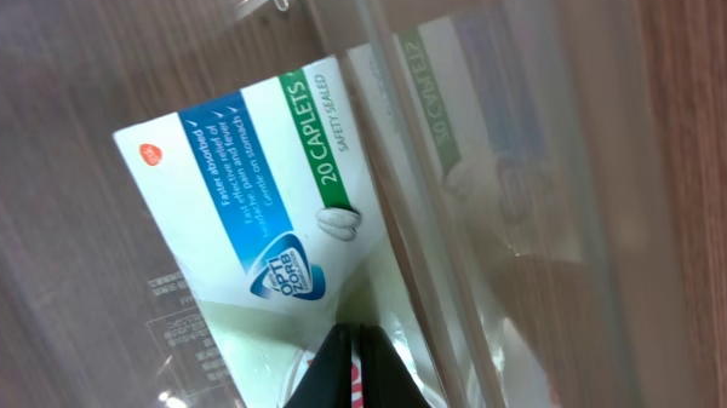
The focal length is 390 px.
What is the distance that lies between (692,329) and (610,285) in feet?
0.138

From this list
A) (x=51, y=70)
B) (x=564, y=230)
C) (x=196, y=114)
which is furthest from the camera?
(x=564, y=230)

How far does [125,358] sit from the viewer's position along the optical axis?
5.04 inches

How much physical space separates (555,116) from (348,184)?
3.13 inches

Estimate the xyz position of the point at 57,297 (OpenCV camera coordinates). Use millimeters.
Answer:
(-95, 29, 122)

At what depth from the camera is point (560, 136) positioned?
5.01 inches

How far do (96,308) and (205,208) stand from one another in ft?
0.229

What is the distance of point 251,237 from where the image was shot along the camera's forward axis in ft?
0.289

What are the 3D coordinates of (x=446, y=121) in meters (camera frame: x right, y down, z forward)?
(0.025, -0.025, 0.119)

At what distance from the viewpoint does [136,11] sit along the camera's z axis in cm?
10.6

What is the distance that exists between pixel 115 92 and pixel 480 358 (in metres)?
0.144

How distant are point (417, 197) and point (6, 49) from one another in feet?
0.398

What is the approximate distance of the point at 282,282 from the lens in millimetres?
92

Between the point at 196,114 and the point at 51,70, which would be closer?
the point at 196,114

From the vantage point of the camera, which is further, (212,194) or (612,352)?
(612,352)

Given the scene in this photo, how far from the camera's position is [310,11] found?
0.109 meters

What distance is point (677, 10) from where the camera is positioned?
117 mm

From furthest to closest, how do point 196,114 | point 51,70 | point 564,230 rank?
point 564,230, point 51,70, point 196,114

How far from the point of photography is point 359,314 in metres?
0.096

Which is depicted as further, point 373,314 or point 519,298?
point 519,298

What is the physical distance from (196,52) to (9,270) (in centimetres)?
8.8

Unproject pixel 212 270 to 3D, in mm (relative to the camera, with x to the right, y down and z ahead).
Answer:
(-34, 15, 90)

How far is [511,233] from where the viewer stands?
13.1cm
